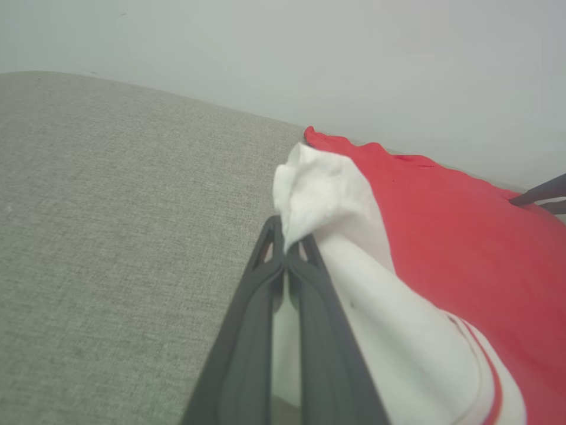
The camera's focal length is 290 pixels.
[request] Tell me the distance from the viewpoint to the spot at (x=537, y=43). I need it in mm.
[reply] 442 mm
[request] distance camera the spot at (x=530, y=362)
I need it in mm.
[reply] 178 mm
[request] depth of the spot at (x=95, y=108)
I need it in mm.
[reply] 289 mm
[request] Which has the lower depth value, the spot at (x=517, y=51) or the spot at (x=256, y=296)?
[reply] the spot at (x=256, y=296)
